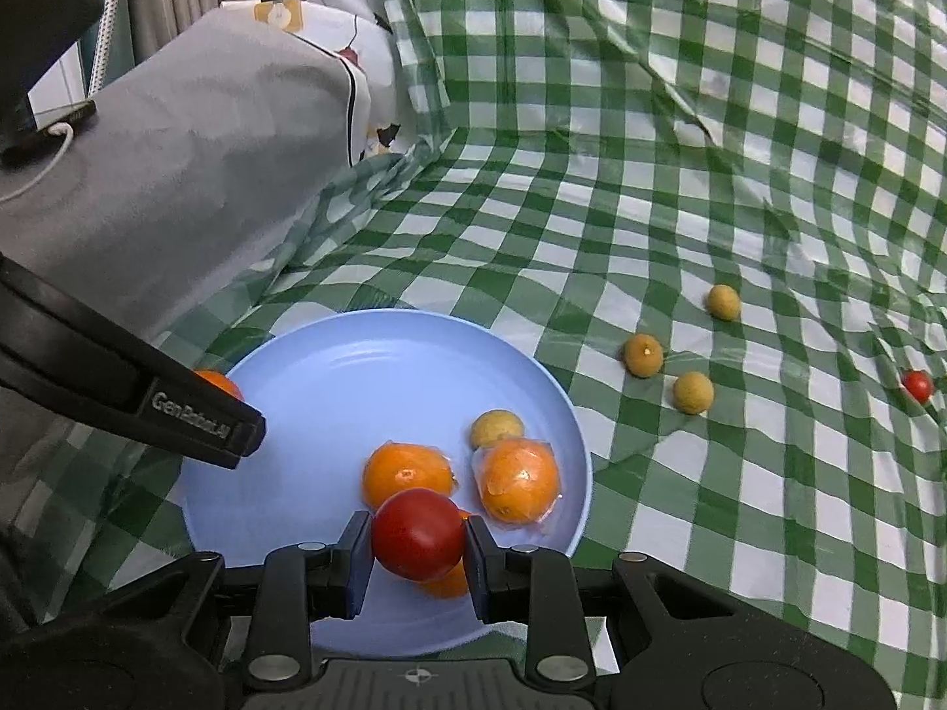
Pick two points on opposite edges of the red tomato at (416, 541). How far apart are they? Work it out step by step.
Physical span ≈ 2.6 cm
Opposite edges: (402, 578), (435, 492)
Apparent span = √((435 - 402)² + (578 - 492)²) = 92 px
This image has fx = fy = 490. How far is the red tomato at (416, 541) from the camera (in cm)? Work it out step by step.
Distance = focal length × physical span / apparent span = 490 × 2.6 / 92 = 13.8 cm
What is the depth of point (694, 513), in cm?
22.6
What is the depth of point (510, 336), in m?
0.309
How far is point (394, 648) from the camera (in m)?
0.175
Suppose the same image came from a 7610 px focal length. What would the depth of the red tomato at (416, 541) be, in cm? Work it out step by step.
Distance = focal length × physical span / apparent span = 7610 × 2.6 / 92 = 215.1 cm
